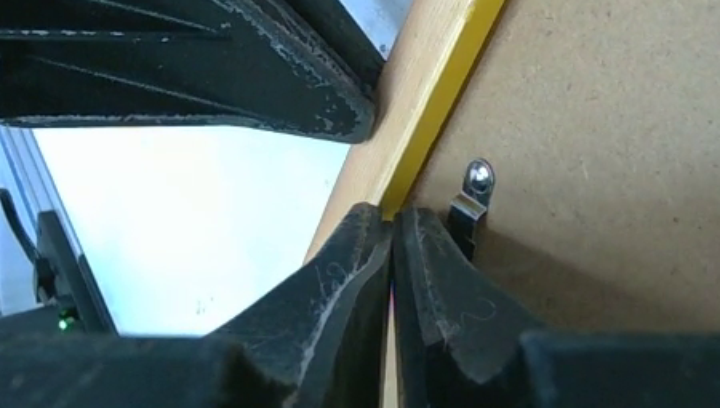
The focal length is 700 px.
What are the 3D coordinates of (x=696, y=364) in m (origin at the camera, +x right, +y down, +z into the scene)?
(0.016, 0.008, 0.033)

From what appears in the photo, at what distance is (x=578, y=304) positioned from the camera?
0.122 metres

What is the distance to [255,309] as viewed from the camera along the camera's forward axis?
3.55 inches

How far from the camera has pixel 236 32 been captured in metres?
0.125

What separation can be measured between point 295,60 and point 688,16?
6.7cm

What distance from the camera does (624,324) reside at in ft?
0.377

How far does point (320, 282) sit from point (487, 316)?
25 mm

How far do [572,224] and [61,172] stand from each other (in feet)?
1.397

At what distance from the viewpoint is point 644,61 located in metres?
0.102

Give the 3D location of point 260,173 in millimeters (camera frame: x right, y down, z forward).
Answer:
(-33, -11, 237)

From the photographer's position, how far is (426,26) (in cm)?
12.8

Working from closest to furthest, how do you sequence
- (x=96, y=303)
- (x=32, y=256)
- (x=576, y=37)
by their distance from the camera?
(x=576, y=37) → (x=96, y=303) → (x=32, y=256)

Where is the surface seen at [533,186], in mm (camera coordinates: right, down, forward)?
(32, -3, 125)

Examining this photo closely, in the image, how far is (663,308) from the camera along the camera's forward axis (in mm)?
108

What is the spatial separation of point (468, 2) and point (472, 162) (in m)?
0.033

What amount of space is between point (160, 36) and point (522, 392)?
4.14 inches

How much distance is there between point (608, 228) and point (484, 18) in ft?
0.140

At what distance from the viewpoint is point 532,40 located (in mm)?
119

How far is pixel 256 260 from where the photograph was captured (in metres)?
0.249

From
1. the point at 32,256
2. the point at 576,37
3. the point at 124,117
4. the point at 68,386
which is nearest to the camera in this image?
the point at 68,386

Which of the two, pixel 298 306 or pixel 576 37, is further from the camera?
pixel 576 37

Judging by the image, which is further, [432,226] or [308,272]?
[432,226]
